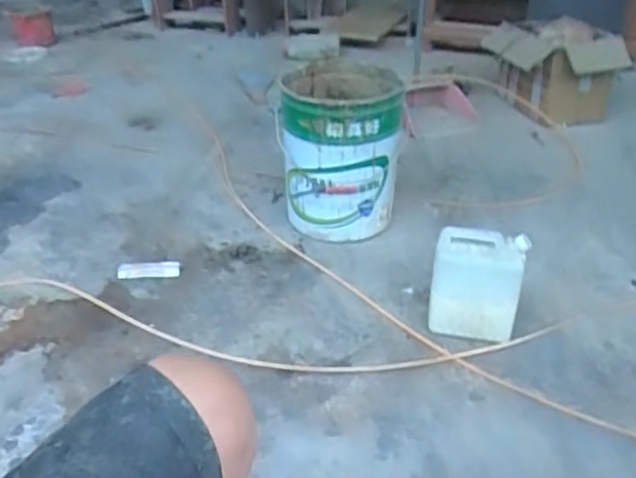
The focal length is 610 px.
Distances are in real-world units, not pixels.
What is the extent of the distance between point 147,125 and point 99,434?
1.73m

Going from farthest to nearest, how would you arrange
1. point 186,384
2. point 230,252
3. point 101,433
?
point 230,252, point 186,384, point 101,433

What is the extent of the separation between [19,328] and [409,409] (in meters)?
0.81

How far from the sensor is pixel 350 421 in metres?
1.02

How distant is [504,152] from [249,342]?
927mm

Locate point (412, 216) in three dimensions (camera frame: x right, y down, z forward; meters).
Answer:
(0.230, -0.054, 1.489)

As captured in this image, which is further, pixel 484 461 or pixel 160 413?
pixel 484 461

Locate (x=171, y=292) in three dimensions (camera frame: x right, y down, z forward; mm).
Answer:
(-314, 115, 1309)

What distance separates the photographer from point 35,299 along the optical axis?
1.29 metres

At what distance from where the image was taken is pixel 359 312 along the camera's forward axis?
1227mm

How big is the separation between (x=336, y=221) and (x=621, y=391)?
2.186 ft

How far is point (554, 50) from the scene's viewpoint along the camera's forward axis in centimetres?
170.4

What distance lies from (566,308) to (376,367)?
16.28 inches

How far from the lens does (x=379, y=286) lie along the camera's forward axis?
130.9 centimetres

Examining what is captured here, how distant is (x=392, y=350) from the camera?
115.7 centimetres

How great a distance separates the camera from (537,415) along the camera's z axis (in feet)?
3.35

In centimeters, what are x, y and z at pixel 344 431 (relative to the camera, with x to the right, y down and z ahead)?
(4.4, 31.6, 100.5)

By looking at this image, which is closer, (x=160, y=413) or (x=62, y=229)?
(x=160, y=413)

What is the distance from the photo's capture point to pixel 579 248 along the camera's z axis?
4.532ft

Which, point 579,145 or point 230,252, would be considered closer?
point 230,252

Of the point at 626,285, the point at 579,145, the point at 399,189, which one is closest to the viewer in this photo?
the point at 626,285

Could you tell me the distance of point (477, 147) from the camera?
5.701 feet

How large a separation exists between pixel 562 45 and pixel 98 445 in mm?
1760
